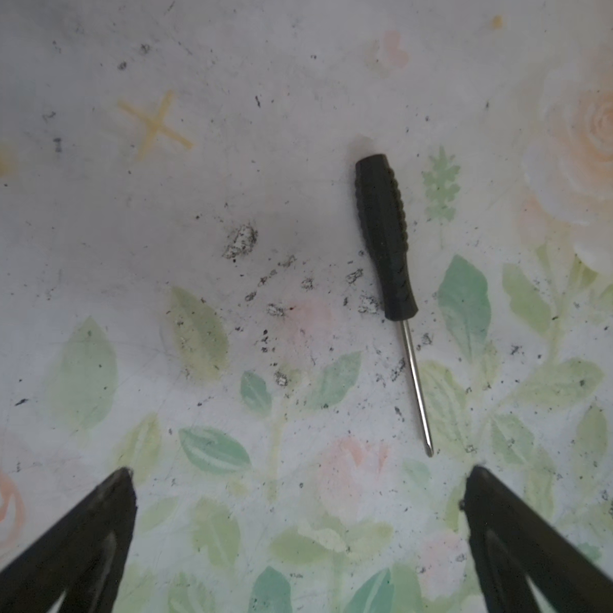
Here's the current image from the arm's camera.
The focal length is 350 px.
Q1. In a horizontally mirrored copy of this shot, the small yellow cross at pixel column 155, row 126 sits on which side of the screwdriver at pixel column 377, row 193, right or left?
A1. Right

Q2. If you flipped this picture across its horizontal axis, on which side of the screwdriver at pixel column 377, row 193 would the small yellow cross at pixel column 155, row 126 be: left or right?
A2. Left

